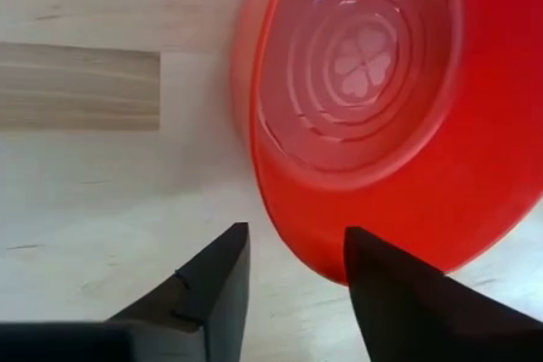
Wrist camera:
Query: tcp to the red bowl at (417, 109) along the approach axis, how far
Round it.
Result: about 2 in
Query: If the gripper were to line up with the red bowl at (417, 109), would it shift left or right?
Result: right
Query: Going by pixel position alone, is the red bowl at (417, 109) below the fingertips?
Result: no
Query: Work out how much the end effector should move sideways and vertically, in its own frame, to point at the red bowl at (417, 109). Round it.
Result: right 2 in, then up 1 in
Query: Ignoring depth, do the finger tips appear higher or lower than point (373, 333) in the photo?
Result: higher
